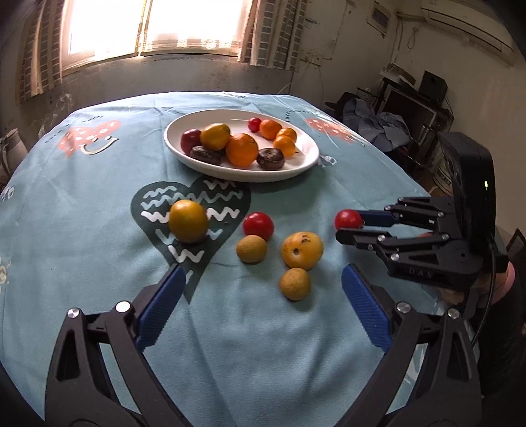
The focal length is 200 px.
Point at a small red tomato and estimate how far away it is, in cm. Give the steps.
Pixel: (258, 223)
Endpoints: (243, 220), (273, 229)
Size in pixels = √((273 − 243)² + (229 − 220)²) = 31 px
Actual size ≈ 3.0 cm
Distance = focal length × actual size / size in pixels = 200 × 3.0 / 31 = 19.4 cm
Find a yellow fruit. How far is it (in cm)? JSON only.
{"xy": [187, 220], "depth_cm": 16.9}
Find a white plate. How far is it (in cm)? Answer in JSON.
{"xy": [236, 119], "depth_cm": 39.6}
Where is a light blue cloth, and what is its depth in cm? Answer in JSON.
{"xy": [240, 355], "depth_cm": 11.9}
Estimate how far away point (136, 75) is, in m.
0.716
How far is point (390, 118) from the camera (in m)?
1.066
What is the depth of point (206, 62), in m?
0.844
